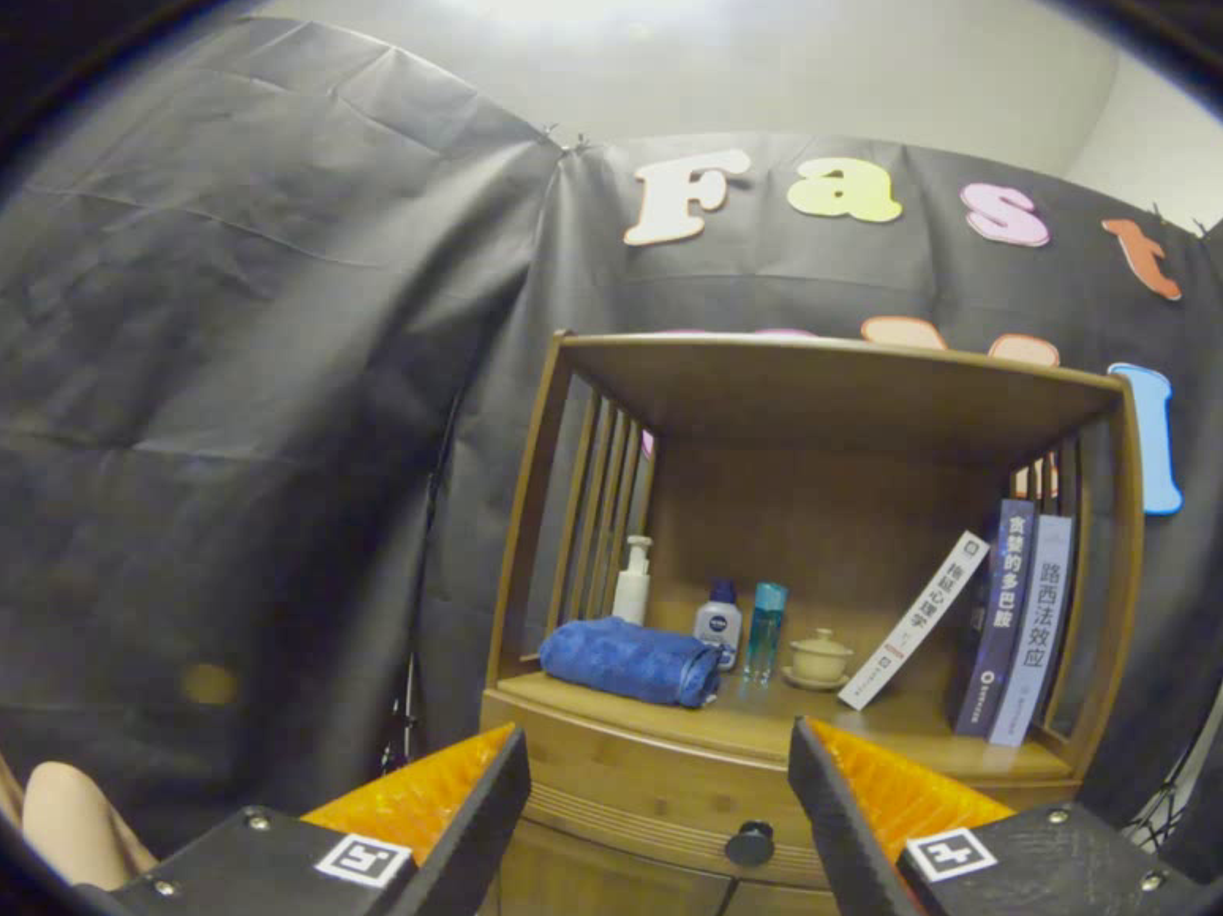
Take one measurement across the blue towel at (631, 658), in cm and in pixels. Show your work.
Actual size ≈ 17.1 cm
Edge pixels: (546, 638), (717, 680)
Size in pixels = sqrt((717 - 546)^2 + (680 - 638)^2) = 176 px
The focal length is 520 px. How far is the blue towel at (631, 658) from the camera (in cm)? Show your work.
Depth = focal length * actual size / size in pixels = 520 * 17.1 / 176 = 50.5 cm
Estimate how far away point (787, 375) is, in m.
0.476
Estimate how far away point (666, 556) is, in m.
0.766
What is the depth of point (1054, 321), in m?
0.666
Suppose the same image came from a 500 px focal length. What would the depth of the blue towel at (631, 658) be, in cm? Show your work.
Depth = focal length * actual size / size in pixels = 500 * 17.1 / 176 = 48.6 cm
